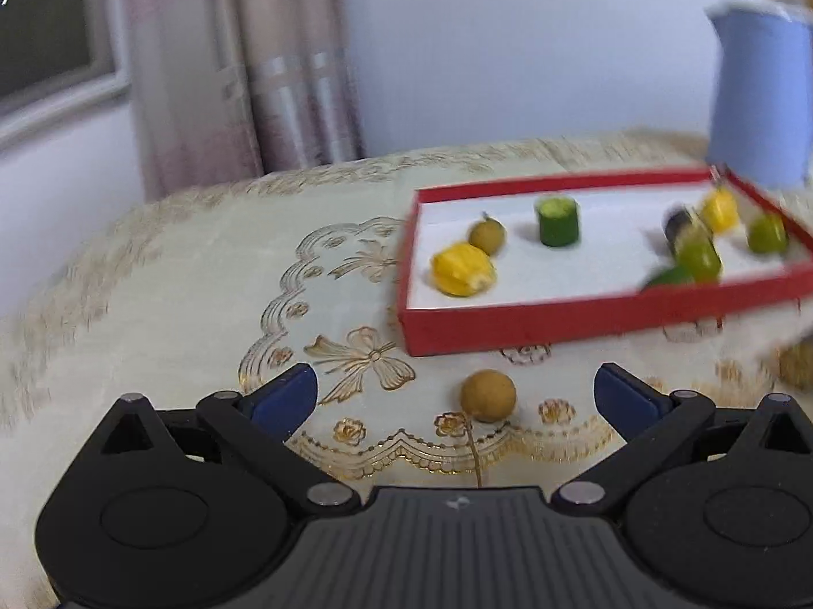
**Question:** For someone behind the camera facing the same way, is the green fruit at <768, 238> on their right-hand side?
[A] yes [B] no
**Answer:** A

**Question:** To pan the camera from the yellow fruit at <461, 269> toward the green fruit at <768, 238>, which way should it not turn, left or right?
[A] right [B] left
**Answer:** B

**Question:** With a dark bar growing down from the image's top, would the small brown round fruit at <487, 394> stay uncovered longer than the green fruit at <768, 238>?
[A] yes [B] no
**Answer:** A

